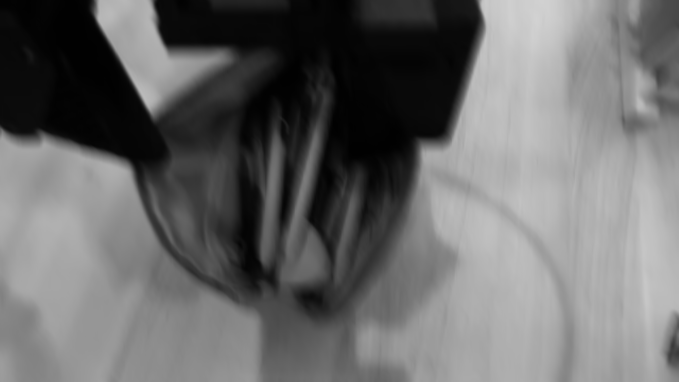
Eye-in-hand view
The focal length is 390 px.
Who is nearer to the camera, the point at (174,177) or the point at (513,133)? the point at (174,177)
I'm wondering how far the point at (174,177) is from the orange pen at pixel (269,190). 53 mm
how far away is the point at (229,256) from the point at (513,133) 219 mm
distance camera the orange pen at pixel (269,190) 232 mm
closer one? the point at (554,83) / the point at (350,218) the point at (350,218)
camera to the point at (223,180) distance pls 233 mm
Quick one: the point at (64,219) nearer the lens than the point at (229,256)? no
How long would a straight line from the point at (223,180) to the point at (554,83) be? 259 mm
